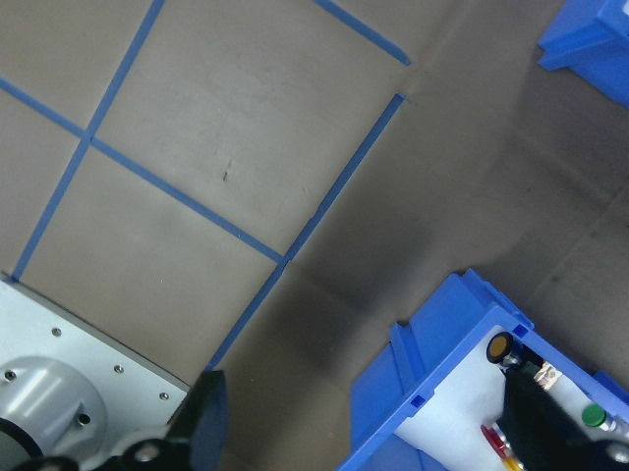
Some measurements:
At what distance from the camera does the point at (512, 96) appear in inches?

about 17.2 inches

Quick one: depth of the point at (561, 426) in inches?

about 4.3 inches

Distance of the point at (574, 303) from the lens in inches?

about 18.9 inches

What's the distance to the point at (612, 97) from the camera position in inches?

about 16.8 inches

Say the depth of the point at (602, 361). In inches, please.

about 19.4 inches

